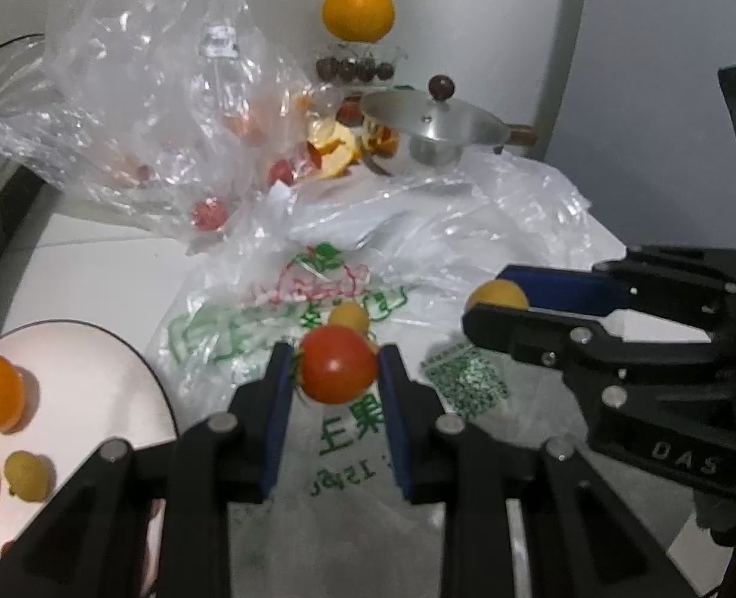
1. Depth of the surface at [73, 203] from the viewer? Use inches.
11
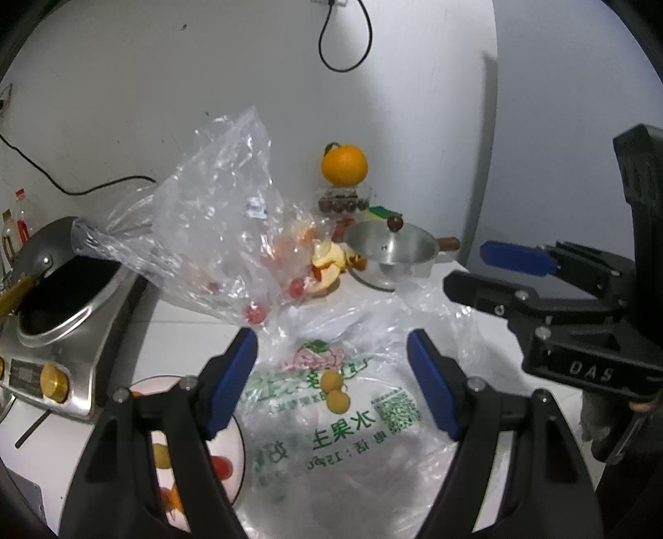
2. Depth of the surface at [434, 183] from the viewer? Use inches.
29
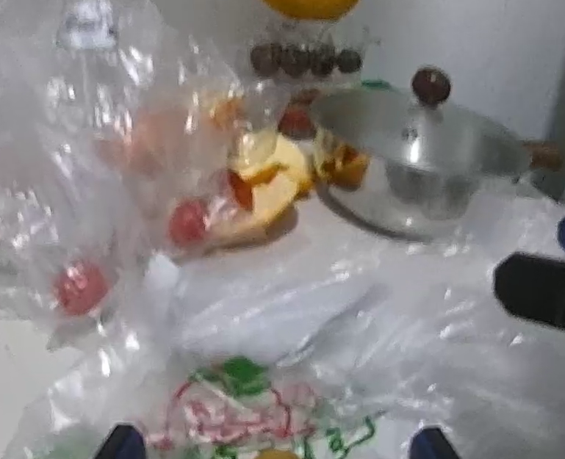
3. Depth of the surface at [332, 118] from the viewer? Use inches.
12
